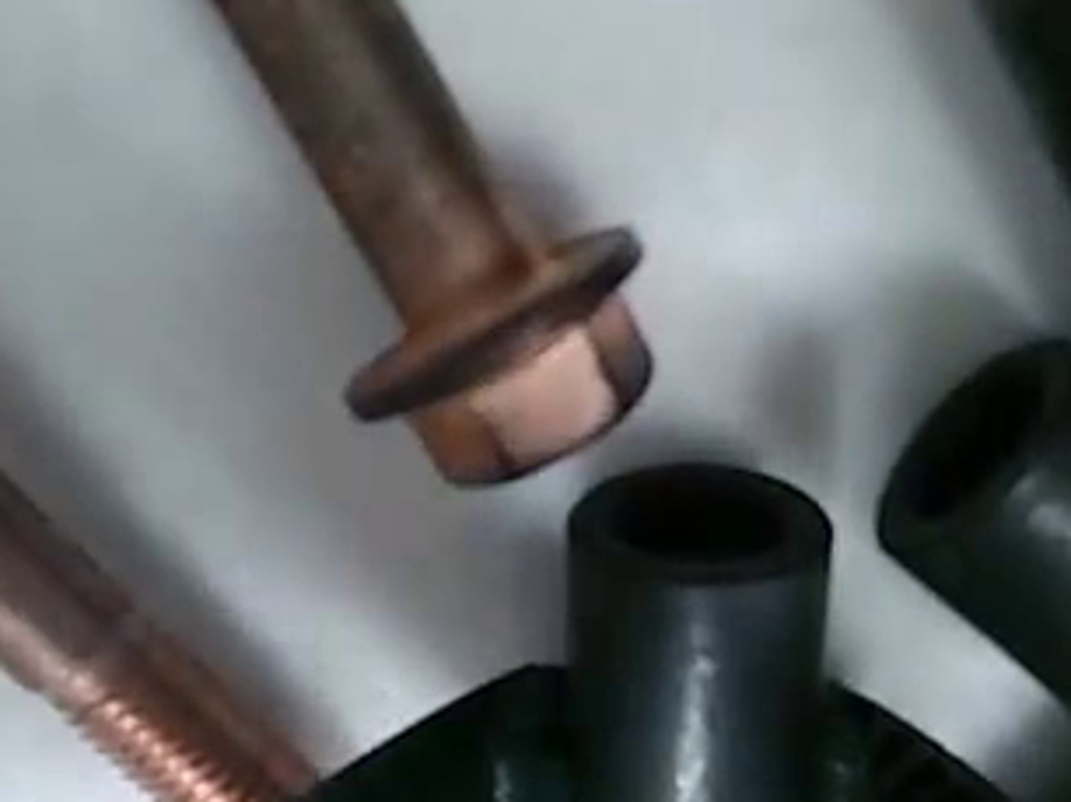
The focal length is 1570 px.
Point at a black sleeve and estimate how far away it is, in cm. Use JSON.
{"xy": [701, 642], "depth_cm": 10.1}
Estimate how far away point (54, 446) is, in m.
0.113
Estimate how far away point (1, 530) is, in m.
0.106
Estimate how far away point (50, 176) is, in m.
0.104
